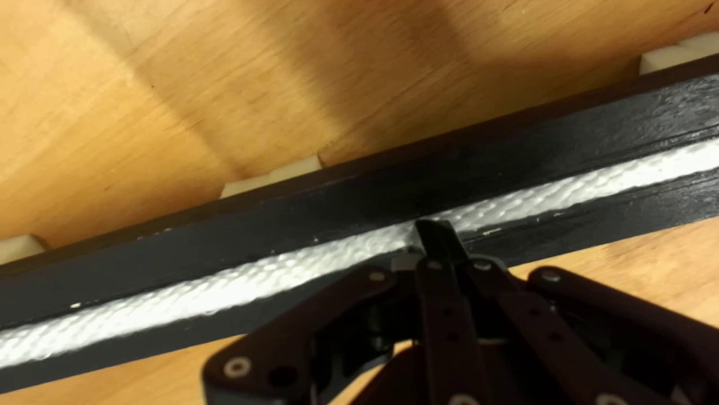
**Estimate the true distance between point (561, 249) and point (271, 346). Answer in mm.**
Estimated: 141 millimetres.

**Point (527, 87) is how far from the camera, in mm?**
197 millimetres from the camera.

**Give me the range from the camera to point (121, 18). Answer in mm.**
It's roughly 172 millimetres from the lens.

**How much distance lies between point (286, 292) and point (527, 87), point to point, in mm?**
Somewhere around 148 millimetres.

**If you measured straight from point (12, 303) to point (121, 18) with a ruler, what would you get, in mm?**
Around 134 millimetres, point to point.

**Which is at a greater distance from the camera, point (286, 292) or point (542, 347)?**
It would be point (286, 292).

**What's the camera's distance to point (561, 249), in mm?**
The depth is 181 millimetres.

